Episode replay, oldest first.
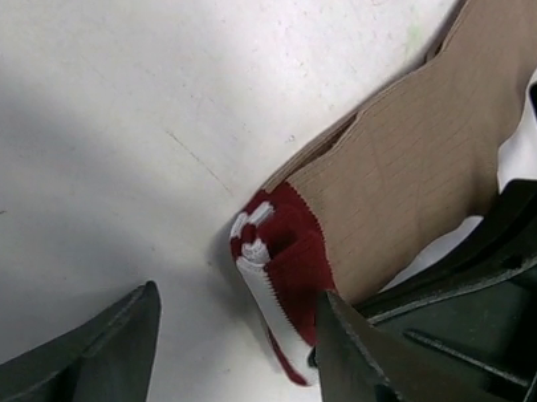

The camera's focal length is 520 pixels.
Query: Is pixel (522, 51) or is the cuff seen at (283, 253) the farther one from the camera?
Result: pixel (522, 51)
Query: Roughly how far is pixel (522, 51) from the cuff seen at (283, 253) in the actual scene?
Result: 17.4 cm
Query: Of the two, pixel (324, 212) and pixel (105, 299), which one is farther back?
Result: pixel (324, 212)
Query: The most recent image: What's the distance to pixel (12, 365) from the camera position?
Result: 8.5 cm
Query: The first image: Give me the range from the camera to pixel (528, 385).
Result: 18.3 cm
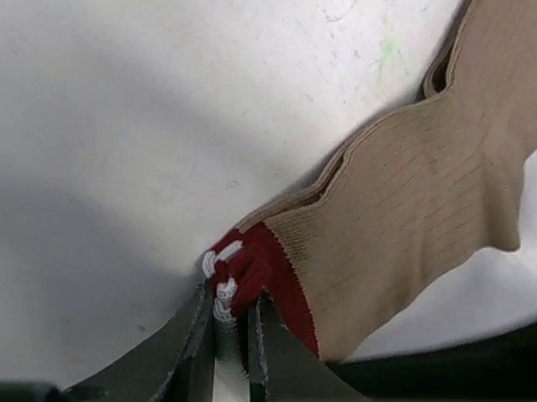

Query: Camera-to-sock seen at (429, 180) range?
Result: 20.2 cm
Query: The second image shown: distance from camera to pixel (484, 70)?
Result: 20.1 cm
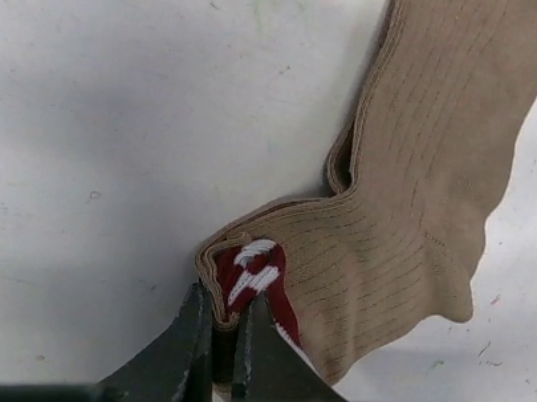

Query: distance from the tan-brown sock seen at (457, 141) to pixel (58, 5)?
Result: 13.2 cm
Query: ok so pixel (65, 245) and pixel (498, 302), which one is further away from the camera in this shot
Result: pixel (498, 302)
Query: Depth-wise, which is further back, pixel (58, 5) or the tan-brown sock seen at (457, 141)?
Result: the tan-brown sock seen at (457, 141)
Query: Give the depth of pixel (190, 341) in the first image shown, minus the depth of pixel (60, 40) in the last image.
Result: 5.0 cm
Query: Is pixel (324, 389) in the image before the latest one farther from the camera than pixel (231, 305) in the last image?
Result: no
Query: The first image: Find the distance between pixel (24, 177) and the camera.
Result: 11.7 cm
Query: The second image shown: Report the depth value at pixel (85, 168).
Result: 12.2 cm
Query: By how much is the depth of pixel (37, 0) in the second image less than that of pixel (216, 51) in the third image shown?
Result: 2.7 cm
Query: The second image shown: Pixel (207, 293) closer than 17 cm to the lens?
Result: yes
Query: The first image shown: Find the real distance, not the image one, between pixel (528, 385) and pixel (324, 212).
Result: 9.6 cm
